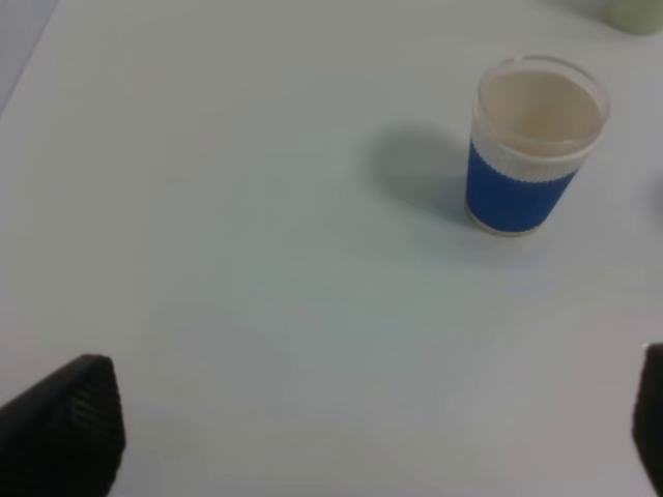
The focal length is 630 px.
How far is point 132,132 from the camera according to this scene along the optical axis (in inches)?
17.74

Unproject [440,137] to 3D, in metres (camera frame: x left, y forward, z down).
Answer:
(-0.074, 0.450, -0.083)

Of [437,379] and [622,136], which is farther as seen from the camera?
[622,136]

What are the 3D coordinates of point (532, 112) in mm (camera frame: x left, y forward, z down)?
(-110, 357, -79)

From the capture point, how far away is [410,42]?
20.01 inches

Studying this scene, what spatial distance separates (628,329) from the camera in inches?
14.14

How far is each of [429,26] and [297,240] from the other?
0.787 ft

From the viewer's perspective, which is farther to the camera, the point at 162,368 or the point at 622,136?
the point at 622,136

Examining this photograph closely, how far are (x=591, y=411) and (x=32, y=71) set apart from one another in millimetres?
457

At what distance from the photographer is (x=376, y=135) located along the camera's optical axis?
0.451 meters

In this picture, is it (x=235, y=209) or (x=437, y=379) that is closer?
(x=437, y=379)

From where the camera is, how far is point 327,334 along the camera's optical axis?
0.353 m

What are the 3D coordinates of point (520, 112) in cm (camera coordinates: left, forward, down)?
(-10.3, 35.7, -7.9)

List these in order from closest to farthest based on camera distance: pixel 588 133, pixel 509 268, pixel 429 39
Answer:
1. pixel 588 133
2. pixel 509 268
3. pixel 429 39

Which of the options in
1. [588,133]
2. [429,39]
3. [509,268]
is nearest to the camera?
[588,133]

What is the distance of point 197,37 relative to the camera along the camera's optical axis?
1.679ft

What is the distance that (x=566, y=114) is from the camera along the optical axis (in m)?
0.345

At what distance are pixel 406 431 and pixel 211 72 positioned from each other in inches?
12.36

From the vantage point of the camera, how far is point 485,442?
0.317 m

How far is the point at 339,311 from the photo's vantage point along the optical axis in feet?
1.191

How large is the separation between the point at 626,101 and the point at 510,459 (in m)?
0.293

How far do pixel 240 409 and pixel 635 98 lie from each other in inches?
14.28

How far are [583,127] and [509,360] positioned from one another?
13.0 centimetres
